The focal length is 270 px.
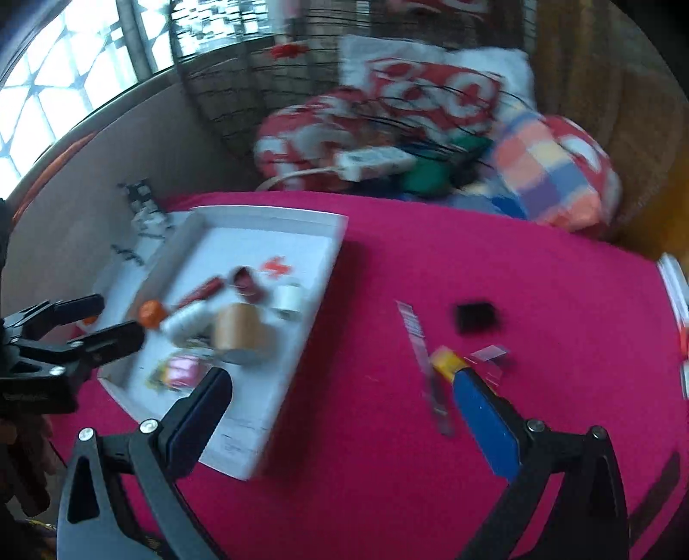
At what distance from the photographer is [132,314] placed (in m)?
0.282

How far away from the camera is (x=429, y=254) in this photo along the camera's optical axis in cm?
31.2

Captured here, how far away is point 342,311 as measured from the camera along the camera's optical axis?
11.29 inches

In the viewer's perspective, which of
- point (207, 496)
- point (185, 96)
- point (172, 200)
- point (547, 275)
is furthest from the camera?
point (172, 200)

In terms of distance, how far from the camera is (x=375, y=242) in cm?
33.3

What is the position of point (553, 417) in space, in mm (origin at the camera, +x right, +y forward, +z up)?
(218, 185, -130)

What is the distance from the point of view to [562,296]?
0.826ft

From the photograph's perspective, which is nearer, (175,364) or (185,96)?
(175,364)

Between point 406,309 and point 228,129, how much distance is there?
455 millimetres

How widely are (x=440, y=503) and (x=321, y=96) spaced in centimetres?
73.3

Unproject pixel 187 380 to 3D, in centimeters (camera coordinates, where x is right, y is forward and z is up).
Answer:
(-14.1, 20.5, -8.2)

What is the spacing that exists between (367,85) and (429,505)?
2.737 ft

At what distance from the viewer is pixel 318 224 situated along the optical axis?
33.1 centimetres

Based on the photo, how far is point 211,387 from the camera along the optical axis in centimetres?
8.9

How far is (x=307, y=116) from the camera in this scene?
1.335 ft

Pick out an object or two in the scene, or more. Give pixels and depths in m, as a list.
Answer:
- striped strip (424, 362): 0.244 m
- tray (267, 211): 0.341 m
- black block (476, 318): 0.242 m
- yellow lighter (445, 359): 0.234 m

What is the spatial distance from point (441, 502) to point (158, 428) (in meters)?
0.233

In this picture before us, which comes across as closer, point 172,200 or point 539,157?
point 539,157
